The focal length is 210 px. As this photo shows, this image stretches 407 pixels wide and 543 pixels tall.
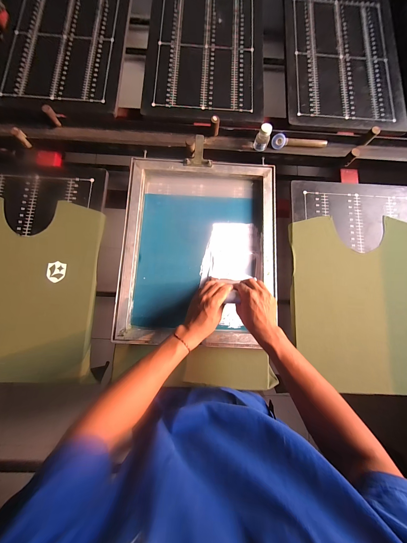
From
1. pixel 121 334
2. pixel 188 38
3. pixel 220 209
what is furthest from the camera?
pixel 188 38

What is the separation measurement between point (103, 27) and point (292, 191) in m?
0.832

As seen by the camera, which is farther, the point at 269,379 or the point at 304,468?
the point at 269,379

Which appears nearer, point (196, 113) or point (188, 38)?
point (196, 113)

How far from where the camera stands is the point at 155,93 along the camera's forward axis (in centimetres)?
66.5

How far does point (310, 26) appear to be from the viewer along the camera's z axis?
71.7 cm

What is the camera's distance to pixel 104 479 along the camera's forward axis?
257 mm

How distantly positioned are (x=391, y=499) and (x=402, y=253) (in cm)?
59.4

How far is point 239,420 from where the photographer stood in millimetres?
352

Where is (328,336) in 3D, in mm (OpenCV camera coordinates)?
(329, 172, 552)

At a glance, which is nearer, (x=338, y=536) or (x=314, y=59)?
(x=338, y=536)

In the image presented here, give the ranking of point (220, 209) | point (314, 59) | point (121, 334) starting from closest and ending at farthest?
1. point (121, 334)
2. point (220, 209)
3. point (314, 59)

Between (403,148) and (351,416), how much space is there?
783 mm

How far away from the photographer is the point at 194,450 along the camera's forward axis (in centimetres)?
30.8

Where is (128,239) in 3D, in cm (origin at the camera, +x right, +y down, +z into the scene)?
(-20.1, -8.7, 56.3)

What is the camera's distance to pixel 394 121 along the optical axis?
2.191 feet

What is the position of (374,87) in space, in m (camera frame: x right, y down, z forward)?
(0.560, -0.604, 0.685)

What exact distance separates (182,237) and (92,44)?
2.356 ft

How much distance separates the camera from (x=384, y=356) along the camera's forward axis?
558 mm

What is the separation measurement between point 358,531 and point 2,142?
7.129 ft

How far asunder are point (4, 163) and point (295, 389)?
82.67 inches

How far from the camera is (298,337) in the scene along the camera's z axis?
0.558 metres

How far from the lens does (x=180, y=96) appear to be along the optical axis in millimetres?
668
